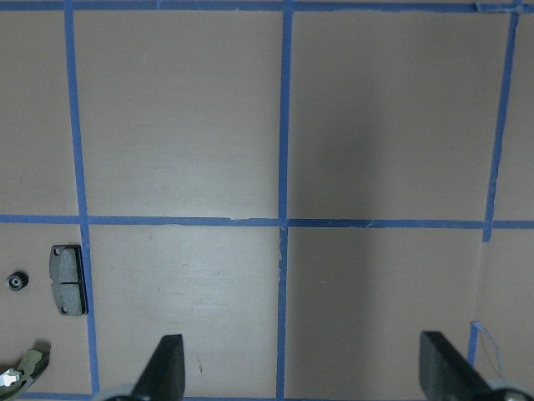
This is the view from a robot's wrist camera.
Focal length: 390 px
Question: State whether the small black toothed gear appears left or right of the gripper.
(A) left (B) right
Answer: (A) left

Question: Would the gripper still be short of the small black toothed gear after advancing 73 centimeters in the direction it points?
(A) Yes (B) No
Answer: (B) No

